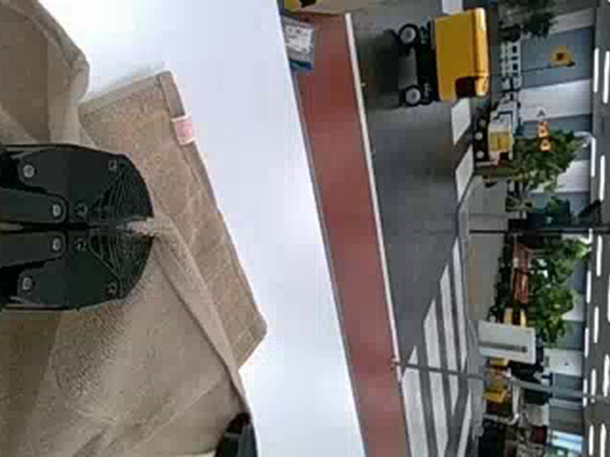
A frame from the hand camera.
**Question:** From the camera, how far is the surface at <386, 315>? Reply in plain English.
**Answer:** Measured from the camera, the surface at <386, 315> is 3.52 m away.

**Question:** the depth at the surface at <403, 242>? Reply in plain English.
**Answer:** The z-distance from the camera to the surface at <403, 242> is 4.00 m.

**Question:** From this vantage point, how far off is the surface at <142, 109>? Reply in plain English.
**Answer:** From the lens, the surface at <142, 109> is about 0.37 m away.

**Question:** How far into the scene is the surface at <330, 181>, counting from the camera? Reply in plain English.
**Answer:** The distance between the lens and the surface at <330, 181> is 2.59 m.

